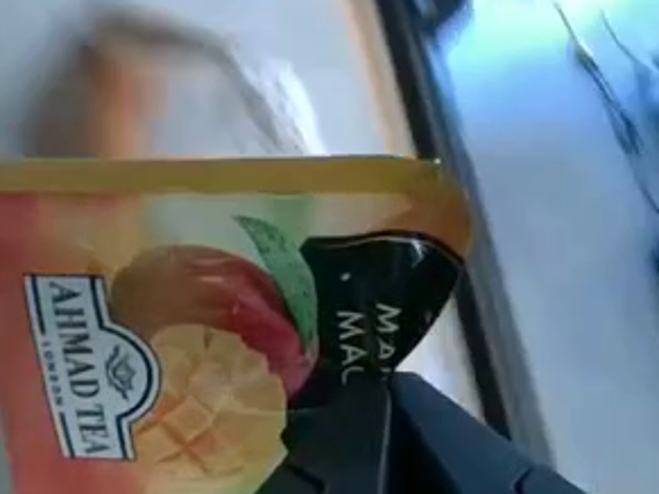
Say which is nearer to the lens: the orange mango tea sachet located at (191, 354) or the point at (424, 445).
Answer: the point at (424, 445)
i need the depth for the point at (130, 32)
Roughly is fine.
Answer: roughly 265 millimeters
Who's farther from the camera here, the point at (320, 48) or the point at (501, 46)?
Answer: the point at (501, 46)
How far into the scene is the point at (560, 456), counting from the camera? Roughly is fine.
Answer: roughly 1903 millimeters
